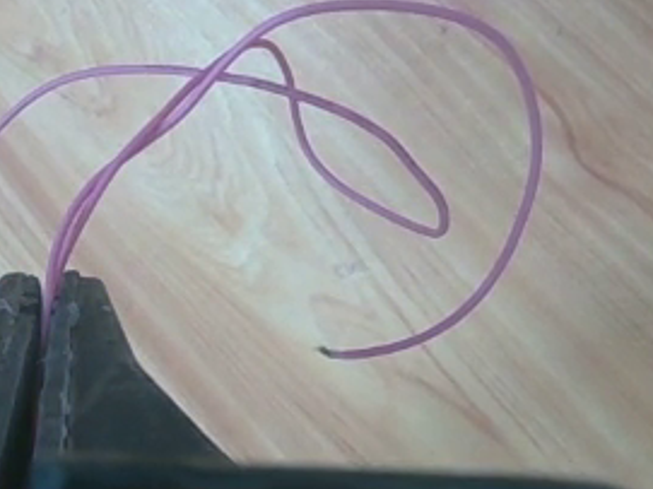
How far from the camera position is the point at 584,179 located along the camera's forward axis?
0.790 feet

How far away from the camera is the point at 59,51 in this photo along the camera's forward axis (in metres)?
0.29

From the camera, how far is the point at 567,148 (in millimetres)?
241

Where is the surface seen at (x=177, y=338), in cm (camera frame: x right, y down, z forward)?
(-4.3, 2.7, 29.7)

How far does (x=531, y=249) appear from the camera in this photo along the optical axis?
249 millimetres

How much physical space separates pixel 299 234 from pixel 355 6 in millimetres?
60

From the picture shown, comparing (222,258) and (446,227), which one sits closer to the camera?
(446,227)

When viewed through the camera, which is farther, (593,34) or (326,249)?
(326,249)

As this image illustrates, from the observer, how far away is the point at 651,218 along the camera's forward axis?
0.779 ft

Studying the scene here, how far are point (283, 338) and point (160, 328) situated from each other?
0.129 feet

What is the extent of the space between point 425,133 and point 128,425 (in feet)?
0.57

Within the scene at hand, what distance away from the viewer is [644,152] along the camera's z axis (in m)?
0.23

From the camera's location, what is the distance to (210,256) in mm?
286

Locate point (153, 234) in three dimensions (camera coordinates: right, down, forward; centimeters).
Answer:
(-4.9, -0.3, 29.2)

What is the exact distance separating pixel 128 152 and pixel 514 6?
10.9 centimetres

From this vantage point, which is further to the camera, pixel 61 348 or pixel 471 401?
pixel 471 401

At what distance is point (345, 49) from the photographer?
255 millimetres
